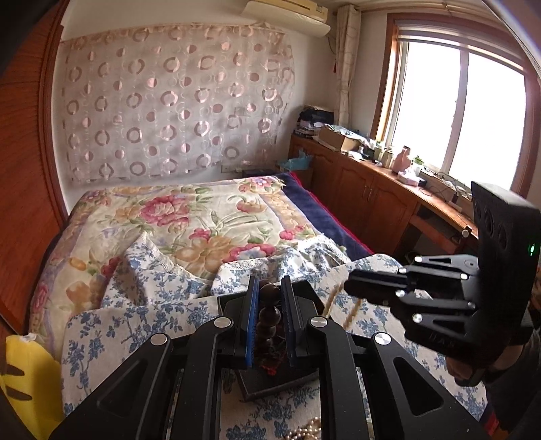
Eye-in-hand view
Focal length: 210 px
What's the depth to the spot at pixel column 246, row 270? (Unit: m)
0.70

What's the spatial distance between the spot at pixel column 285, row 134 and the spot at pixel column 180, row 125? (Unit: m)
1.09

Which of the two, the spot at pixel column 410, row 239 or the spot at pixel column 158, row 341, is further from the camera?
spot at pixel column 410, row 239

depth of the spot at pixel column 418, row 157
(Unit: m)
1.23

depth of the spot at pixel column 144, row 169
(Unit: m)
1.62

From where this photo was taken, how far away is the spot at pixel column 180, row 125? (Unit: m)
1.57

